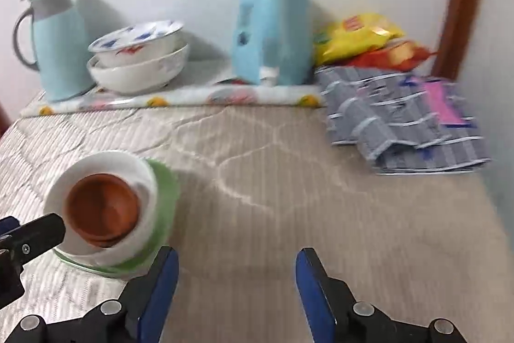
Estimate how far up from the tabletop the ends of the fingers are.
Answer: 139 mm
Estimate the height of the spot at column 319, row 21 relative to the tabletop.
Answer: 87 mm
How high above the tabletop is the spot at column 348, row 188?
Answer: 0 mm
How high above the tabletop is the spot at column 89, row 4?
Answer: 164 mm
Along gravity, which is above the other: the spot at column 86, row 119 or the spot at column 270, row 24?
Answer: the spot at column 270, row 24
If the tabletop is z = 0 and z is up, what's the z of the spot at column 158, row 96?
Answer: 22 mm
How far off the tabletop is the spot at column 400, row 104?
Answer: 47 mm
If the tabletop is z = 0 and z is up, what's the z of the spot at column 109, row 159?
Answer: 72 mm
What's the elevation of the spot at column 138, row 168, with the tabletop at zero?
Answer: 72 mm
